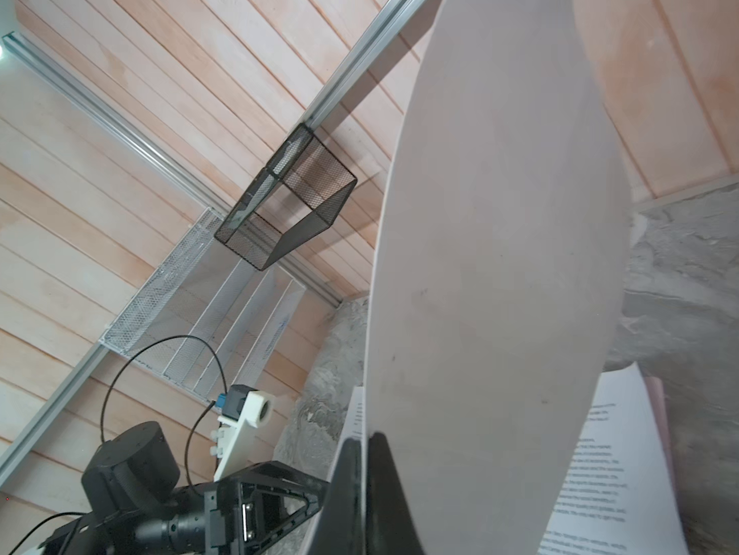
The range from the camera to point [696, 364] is 319 millimetres.
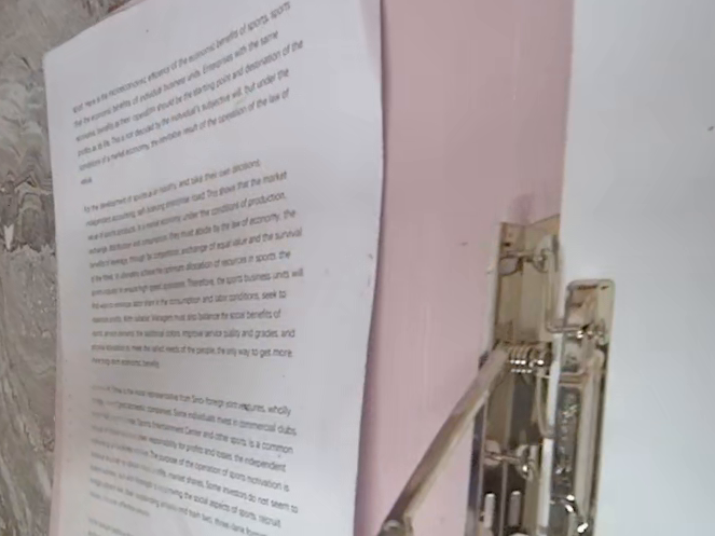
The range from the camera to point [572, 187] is 199 millimetres.
